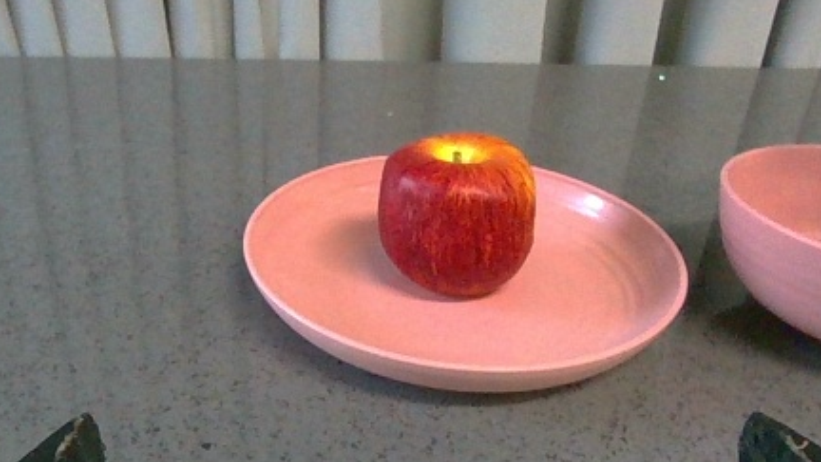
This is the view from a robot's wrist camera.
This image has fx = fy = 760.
What forward distance along the tool axis separates the fingertips from the bowl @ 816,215? Round it. Answer: approx. 0.26 m
Compared with the jaws, is the apple on the left or the right? Answer: right
The gripper must shift which way to line up with the bowl, left or right? Answer: right
teleop check: sideways distance from claw to the plate @ 599,288? Round it. Answer: right: 0.11 m
Estimate depth: the plate @ 599,288. Round it. Answer: approx. 0.35 m
Along the gripper's pointing direction, how far is the fingertip plane from the apple? Round it. Answer: approx. 0.20 m
